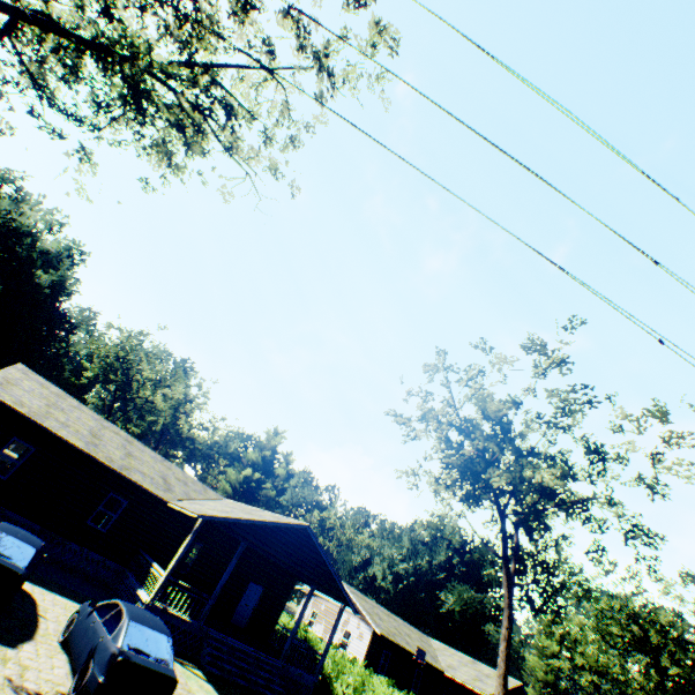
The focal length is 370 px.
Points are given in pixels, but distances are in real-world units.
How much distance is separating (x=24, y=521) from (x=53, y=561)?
7.70ft

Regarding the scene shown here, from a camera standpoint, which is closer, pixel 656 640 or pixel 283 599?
pixel 283 599

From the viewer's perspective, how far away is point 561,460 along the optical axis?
21.9m

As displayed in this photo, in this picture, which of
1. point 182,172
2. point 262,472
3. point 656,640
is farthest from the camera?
point 262,472

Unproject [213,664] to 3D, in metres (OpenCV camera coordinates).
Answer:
(-5.84, 13.74, 16.13)

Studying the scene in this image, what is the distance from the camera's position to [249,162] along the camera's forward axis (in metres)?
18.6

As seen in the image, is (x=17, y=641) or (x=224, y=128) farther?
(x=224, y=128)

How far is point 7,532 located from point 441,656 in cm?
4285

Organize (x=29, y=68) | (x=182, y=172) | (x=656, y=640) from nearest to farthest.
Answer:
(x=29, y=68) → (x=182, y=172) → (x=656, y=640)

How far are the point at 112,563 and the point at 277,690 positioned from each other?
984cm

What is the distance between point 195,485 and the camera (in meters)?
25.0

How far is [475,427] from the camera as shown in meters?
24.6

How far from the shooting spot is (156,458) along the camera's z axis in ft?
78.3

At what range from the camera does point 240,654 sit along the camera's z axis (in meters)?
16.6

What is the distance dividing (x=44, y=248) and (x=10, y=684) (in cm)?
9325

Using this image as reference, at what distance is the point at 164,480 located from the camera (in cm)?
2146

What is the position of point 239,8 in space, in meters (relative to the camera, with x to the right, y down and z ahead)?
(-2.86, -8.95, 9.63)

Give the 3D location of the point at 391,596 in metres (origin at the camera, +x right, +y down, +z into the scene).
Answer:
(6.26, 35.20, 52.75)

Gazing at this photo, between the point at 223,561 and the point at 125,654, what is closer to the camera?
the point at 125,654

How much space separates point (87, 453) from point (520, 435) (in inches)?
953

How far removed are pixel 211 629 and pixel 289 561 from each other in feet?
14.2

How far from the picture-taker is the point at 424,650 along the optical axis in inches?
1314

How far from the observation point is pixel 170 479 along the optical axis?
22.3m
